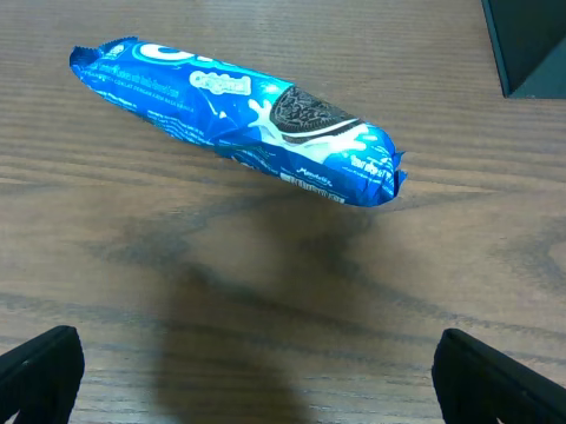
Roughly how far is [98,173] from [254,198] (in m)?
0.092

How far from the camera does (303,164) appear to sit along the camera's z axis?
7.41 inches

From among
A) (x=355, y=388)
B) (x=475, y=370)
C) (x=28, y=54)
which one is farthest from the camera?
(x=28, y=54)

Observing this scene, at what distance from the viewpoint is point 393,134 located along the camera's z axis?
9.26 inches

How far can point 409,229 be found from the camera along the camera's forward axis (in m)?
0.214

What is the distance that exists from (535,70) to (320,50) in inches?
4.93

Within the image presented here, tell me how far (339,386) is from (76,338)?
13.1 centimetres

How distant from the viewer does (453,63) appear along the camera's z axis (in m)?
0.257

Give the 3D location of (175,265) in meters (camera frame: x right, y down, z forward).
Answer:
(-0.057, 0.028, 0.199)

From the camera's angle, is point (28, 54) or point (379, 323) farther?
point (28, 54)

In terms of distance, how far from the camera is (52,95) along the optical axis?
9.14 inches

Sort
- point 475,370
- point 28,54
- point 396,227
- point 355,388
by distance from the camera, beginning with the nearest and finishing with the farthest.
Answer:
point 475,370, point 355,388, point 396,227, point 28,54

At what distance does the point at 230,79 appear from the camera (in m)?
0.196

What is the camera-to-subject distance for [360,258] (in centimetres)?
20.7

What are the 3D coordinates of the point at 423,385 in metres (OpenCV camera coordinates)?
(0.067, 0.083, 0.186)

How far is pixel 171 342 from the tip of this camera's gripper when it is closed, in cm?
10.7

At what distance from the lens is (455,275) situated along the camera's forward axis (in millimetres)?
206

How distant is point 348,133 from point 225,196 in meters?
0.076

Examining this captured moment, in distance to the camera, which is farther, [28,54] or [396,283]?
[28,54]

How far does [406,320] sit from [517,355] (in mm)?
55

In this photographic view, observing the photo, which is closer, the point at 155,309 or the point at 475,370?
the point at 475,370

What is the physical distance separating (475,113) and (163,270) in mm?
208

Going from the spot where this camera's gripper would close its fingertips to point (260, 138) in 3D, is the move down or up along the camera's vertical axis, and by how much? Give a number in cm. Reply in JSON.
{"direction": "up", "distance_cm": 7.0}

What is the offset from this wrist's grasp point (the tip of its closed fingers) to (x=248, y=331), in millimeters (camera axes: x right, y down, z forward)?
(-10, 26, 95)

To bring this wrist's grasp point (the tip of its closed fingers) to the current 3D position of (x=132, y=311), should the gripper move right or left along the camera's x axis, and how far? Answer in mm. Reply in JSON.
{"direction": "left", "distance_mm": 69}

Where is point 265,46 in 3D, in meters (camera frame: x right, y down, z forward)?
(-0.012, -0.110, 0.255)

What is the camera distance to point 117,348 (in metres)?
0.183
